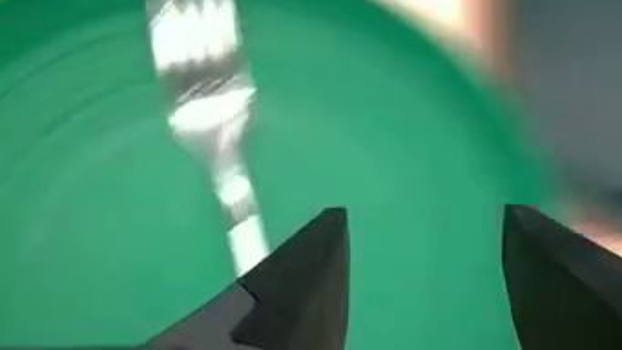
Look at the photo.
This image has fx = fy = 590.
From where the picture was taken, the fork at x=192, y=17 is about 23.4 centimeters away.
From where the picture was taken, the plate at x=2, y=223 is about 20.8 centimeters away.
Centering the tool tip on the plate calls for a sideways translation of 14.1 centimeters left.
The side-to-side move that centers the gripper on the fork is 8.1 centimeters left.
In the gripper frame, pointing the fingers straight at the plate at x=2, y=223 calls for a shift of 14.1 centimeters left and 4.6 centimeters down.
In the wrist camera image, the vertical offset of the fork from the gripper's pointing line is 1.8 centimeters up.
